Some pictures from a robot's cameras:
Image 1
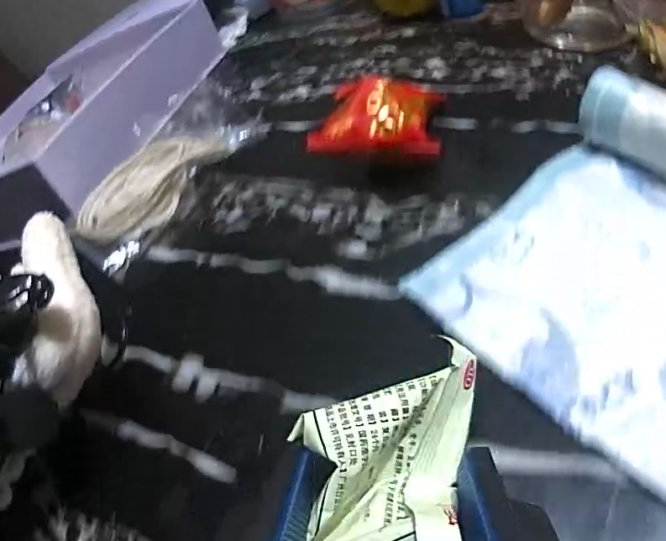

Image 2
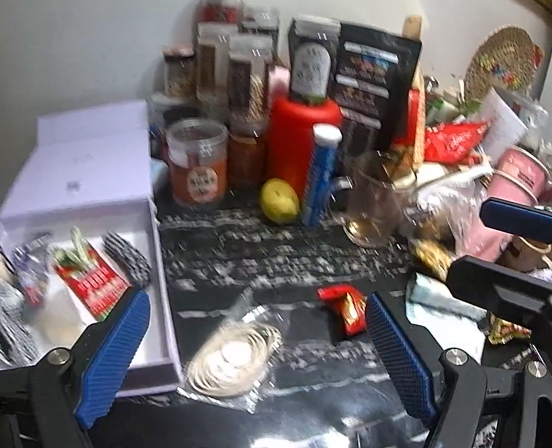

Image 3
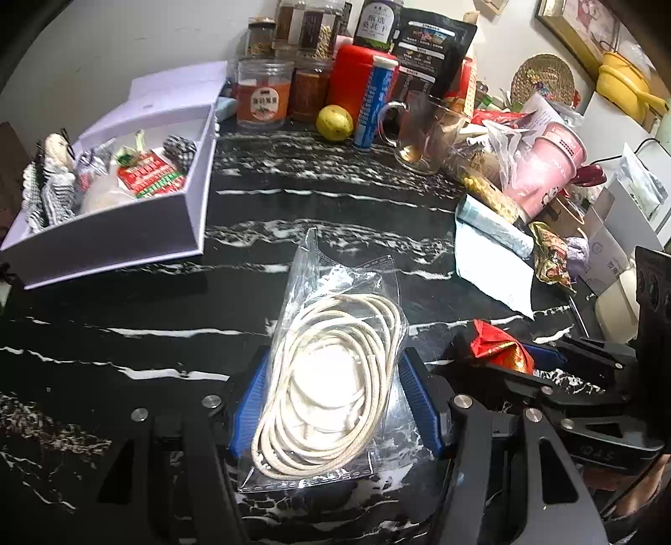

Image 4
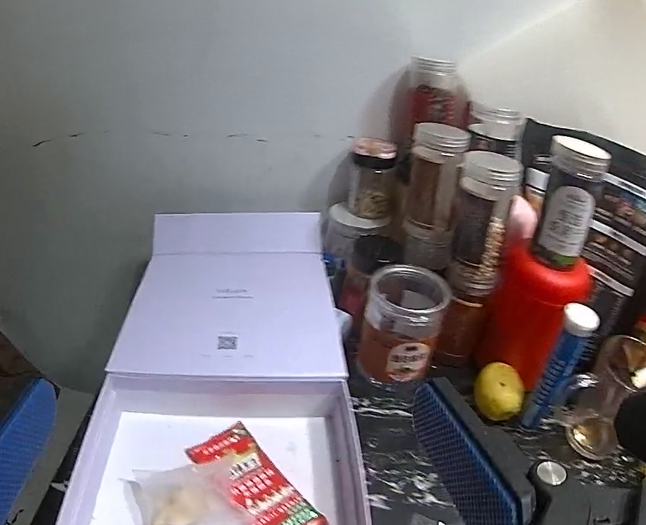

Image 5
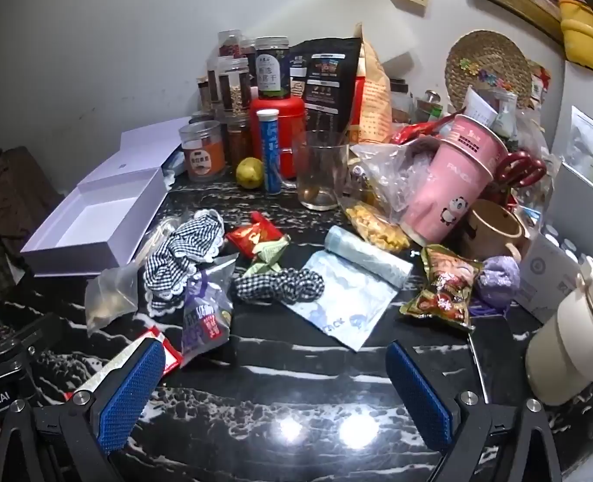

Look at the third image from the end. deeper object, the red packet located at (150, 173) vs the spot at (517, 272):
the spot at (517, 272)
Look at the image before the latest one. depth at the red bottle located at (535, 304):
0.42 m
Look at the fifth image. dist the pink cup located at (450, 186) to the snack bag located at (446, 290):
0.13 m
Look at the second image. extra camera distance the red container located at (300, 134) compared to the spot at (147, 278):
0.08 m
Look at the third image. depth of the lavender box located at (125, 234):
0.14 m
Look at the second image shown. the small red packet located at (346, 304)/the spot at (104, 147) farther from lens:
the spot at (104, 147)
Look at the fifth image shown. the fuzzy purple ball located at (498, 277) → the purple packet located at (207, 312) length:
0.33 m
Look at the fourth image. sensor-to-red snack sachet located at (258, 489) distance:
0.34 m
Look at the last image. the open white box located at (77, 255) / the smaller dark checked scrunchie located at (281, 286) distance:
0.30 m
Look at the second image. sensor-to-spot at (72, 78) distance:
0.47 m
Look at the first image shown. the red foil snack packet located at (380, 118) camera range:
0.21 m
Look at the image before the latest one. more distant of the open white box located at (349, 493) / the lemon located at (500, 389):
the lemon
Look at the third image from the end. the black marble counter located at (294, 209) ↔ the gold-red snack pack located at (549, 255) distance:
0.32 m
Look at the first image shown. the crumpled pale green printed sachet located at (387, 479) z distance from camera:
0.11 m
